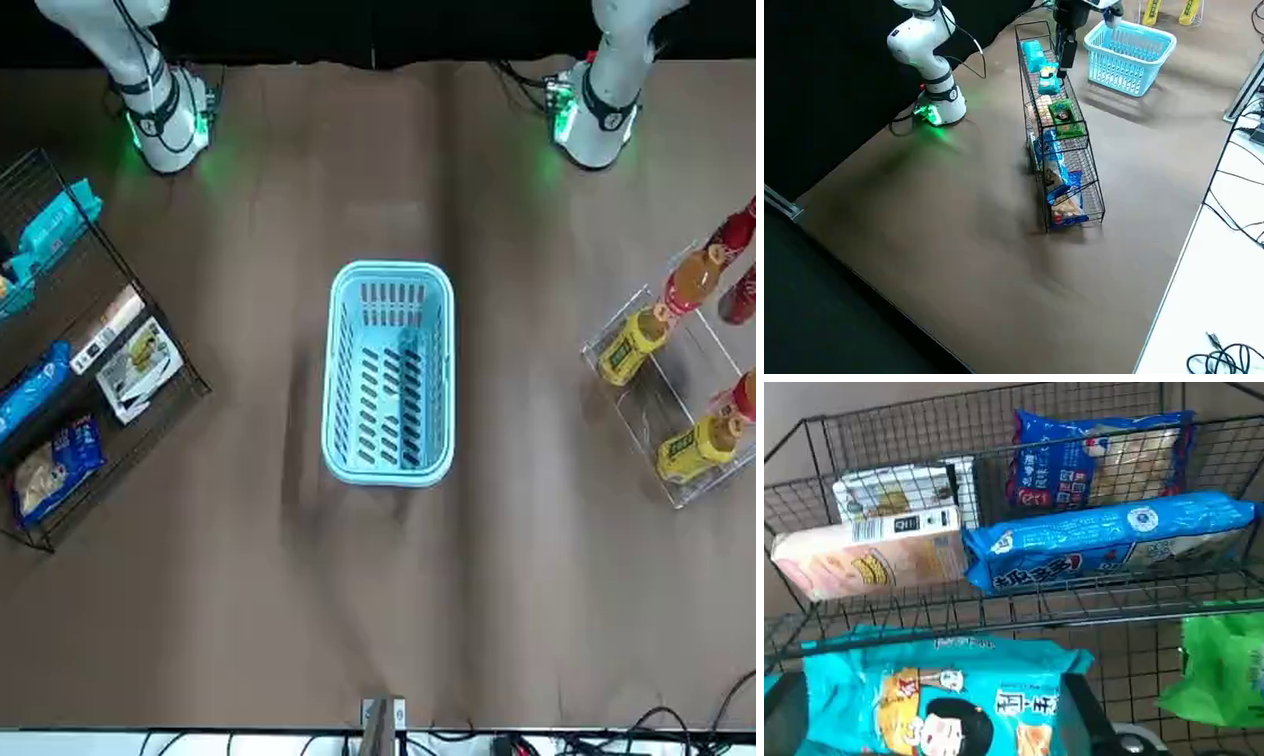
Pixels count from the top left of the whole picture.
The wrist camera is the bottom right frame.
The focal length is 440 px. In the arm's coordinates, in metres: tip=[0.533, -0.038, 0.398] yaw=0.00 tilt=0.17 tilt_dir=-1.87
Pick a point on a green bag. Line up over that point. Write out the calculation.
Green bag: pixel (1247, 675)
Spot straight below the gripper: (942, 641)
Offset right in the picture ~ 0.113 m
Offset up in the picture ~ -0.002 m
Picture right, in the arm's axes = (cos(yaw), sin(yaw)) = (cos(0.00), sin(0.00)) = (1.000, 0.000)
Picture up, in the arm's axes = (-sin(yaw), cos(yaw)) = (0.000, 1.000)
Move = offset right * picture right + offset up * picture up = 0.113 * (1.000, 0.000) + (-0.002) * (0.000, 1.000) = (0.113, -0.002) m
Goal = tip + move = (0.533, -0.038) + (0.113, -0.002) = (0.646, -0.040) m
Length of the move = sqrt(0.113**2 + (-0.002)**2) = 0.113 m
Lined up to begin with (within 0.02 m)? 0.113 >= 0.02, so no
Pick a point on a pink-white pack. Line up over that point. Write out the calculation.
Pink-white pack: pixel (869, 562)
Spot straight below the gripper: (942, 641)
Offset right in the picture ~ -0.078 m
Offset up in the picture ~ -0.035 m (measured parallel to the ground, though from here the point appears above the landing spot)
Picture right, in the arm's axes = (cos(yaw), sin(yaw)) = (cos(0.00), sin(0.00)) = (1.000, 0.000)
Picture up, in the arm's axes = (-sin(yaw), cos(yaw)) = (0.000, 1.000)
Move = offset right * picture right + offset up * picture up = -0.078 * (1.000, 0.000) + (-0.035) * (0.000, 1.000) = (-0.078, -0.035) m
Goal = tip + move = (0.533, -0.038) + (-0.078, -0.035) = (0.455, -0.073) m
Length of the move = sqrt((-0.078)**2 + (-0.035)**2) = 0.085 m
Lined up to begin with (within 0.02 m)? 0.085 >= 0.02, so no
